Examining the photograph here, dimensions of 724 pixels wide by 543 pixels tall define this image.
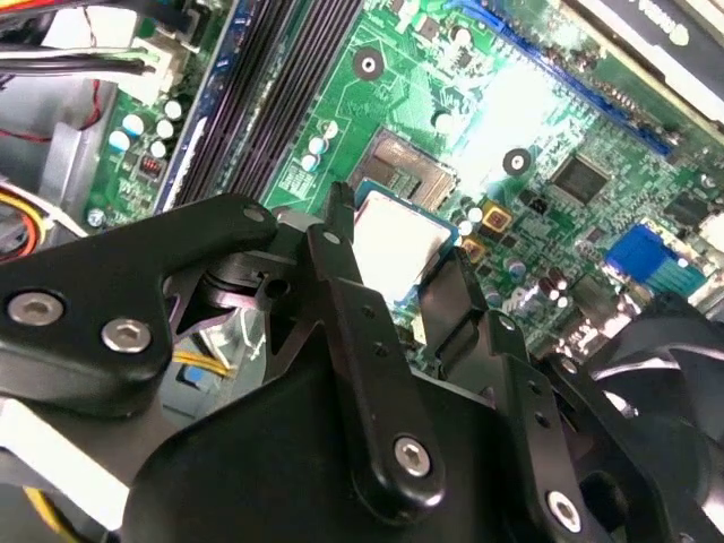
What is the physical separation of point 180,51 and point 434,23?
0.093 meters

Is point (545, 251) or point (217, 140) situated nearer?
point (217, 140)

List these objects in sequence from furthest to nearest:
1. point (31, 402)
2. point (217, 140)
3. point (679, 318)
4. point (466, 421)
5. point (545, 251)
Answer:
point (545, 251)
point (217, 140)
point (679, 318)
point (466, 421)
point (31, 402)

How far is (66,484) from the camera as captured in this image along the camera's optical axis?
59mm

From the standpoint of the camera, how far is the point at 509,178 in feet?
0.643

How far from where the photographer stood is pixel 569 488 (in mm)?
73

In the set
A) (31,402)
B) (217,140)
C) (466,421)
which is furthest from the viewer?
(217,140)

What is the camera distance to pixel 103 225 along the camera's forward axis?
0.204 m

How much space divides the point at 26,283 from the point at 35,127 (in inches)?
6.89

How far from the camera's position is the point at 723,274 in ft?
0.611

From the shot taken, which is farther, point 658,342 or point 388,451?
point 658,342

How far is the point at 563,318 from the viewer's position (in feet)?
0.770

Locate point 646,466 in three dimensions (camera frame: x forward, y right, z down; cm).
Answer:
(9.2, 5.9, 4.1)

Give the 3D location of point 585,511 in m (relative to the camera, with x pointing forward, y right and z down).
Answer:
(0.070, 0.036, 0.039)

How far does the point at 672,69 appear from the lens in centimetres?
10.9

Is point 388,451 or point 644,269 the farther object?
point 644,269

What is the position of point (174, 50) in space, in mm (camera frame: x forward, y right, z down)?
(156, -65, -77)

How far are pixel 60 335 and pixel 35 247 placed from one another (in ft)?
0.515

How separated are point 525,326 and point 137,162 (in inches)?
7.95

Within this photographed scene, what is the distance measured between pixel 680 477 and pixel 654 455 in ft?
0.183

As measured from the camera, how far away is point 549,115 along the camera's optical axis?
0.183m

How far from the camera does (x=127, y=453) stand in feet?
0.197

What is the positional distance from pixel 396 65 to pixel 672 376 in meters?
0.154
